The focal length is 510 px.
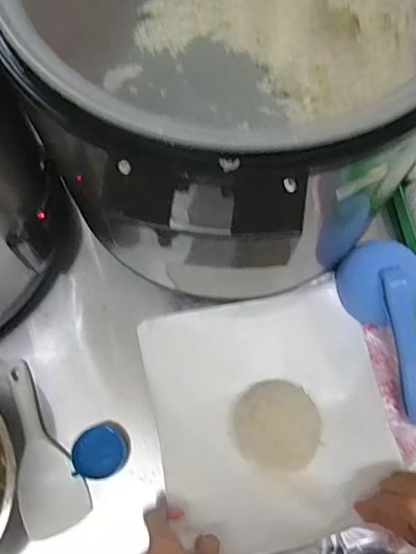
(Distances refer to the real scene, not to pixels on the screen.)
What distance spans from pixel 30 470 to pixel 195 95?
439mm

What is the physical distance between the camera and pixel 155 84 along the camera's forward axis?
22.59 inches

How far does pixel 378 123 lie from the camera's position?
0.310m

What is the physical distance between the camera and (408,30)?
0.453 m

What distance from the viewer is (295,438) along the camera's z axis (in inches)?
20.39

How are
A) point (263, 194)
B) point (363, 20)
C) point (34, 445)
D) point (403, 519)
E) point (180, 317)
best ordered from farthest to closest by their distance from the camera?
point (180, 317) > point (34, 445) > point (363, 20) > point (403, 519) > point (263, 194)

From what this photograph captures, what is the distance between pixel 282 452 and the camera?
1.677 feet

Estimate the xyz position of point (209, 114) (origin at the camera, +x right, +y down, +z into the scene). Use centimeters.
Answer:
(0.2, -17.3, 55.9)

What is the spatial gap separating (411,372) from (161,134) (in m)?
0.384

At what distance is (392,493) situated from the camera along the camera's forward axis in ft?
1.451

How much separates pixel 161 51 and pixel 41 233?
25.3 cm

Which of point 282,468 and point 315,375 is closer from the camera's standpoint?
point 282,468

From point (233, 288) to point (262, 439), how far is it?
0.175 metres

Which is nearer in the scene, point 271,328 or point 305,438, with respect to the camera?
point 305,438

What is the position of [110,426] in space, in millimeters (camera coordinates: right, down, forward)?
(-108, 167, 552)

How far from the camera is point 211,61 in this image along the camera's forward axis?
1.906 feet

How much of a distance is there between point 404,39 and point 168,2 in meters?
0.263

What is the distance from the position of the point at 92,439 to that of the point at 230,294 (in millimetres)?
224

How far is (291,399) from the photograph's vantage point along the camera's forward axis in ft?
1.779

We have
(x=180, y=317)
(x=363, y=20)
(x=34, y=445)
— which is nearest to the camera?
(x=363, y=20)

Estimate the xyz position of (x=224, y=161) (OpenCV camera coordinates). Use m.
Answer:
(0.010, -0.068, 0.310)

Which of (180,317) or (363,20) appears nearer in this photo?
(363,20)

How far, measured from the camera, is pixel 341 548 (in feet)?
1.636
